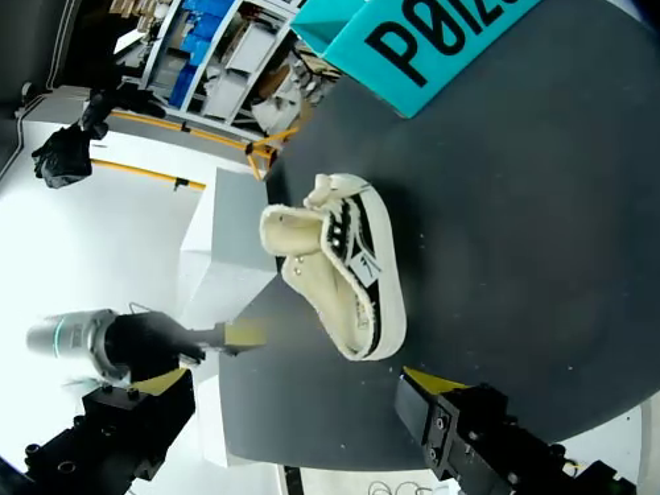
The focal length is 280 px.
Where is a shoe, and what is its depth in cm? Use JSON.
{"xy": [335, 243], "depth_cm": 28.8}
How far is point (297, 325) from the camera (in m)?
0.47
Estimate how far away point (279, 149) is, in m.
2.35
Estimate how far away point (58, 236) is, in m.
1.34
